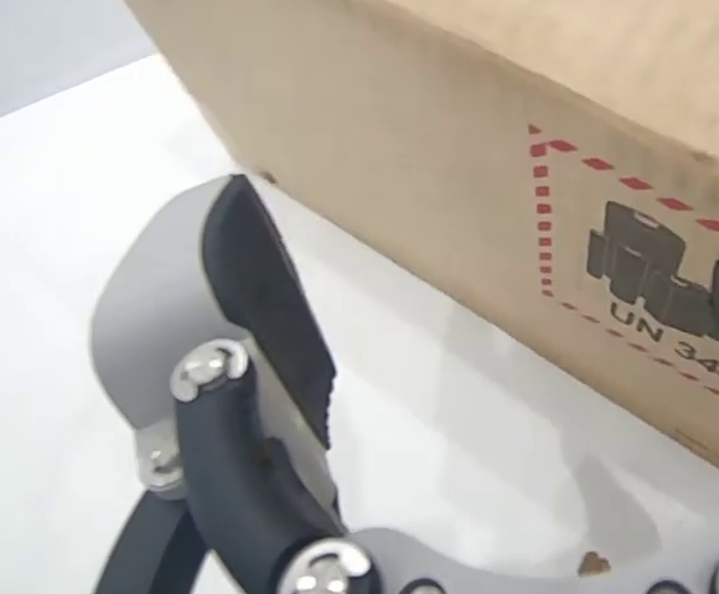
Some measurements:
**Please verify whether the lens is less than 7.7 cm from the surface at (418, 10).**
No.

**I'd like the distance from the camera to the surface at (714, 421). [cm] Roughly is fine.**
17 cm.

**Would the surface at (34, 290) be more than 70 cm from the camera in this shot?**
No.

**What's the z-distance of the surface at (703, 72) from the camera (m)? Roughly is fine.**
0.09 m.

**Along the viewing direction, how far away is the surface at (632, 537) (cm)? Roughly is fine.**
20 cm.

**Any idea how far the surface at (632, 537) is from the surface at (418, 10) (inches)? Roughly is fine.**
7 in.

